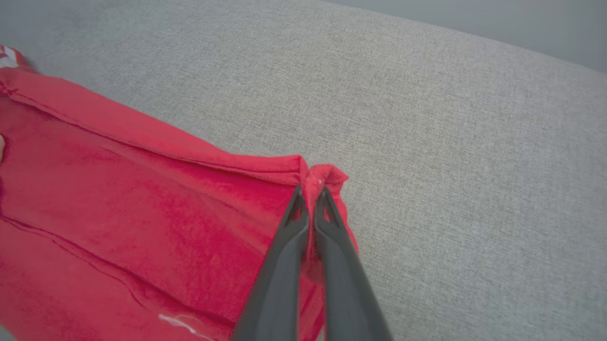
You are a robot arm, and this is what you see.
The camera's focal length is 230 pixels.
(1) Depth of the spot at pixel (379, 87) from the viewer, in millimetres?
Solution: 213 millimetres
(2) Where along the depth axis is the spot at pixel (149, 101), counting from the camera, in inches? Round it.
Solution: 8 inches
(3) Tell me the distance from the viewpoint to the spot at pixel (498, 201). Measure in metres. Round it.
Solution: 0.17 metres
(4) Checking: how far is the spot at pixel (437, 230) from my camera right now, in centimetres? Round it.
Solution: 16 centimetres
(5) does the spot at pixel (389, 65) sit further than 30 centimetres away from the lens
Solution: no
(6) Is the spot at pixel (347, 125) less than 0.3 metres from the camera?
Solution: yes
